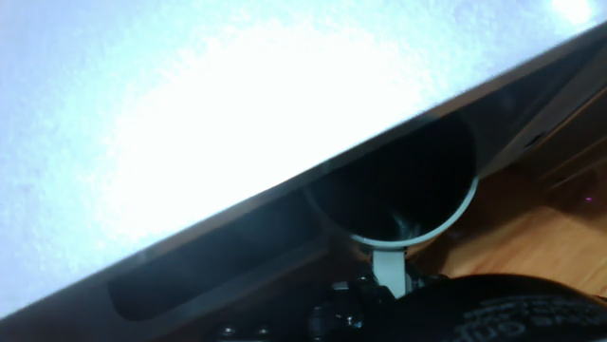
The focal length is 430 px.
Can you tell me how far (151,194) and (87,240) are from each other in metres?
0.019

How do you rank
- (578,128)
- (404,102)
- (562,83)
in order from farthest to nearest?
(578,128) → (562,83) → (404,102)

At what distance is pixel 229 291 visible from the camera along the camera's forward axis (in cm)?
31.5

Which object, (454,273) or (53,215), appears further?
(454,273)

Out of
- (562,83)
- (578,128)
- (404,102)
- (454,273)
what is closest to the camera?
(404,102)

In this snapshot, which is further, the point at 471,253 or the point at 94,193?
the point at 471,253

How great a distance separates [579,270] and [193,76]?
0.346 metres

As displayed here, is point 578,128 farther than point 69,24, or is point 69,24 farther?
point 578,128

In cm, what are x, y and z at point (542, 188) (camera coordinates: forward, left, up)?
(33.8, -18.3, -1.2)

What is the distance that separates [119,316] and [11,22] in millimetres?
245

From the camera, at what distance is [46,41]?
0.122m

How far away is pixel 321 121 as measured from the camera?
108 mm

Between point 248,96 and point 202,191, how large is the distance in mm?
27

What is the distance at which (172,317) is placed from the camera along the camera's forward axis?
31.3 centimetres

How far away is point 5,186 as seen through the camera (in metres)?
0.110

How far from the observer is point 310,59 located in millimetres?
112

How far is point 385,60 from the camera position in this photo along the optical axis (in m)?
0.110

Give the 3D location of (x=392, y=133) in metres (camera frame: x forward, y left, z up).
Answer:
(0.108, -0.021, 0.010)

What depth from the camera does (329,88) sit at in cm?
11.0

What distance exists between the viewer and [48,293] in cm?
10.2

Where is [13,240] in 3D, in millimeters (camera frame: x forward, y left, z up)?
(106, 73, -17)

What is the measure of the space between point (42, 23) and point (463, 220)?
32.3 cm

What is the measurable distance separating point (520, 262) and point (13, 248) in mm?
344
